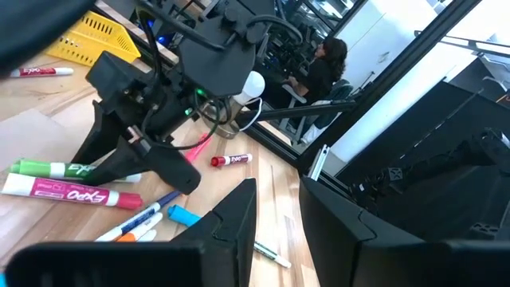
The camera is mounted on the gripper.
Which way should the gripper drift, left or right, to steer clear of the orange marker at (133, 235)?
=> right
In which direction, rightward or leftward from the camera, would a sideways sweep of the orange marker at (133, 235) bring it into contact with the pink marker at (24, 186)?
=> leftward
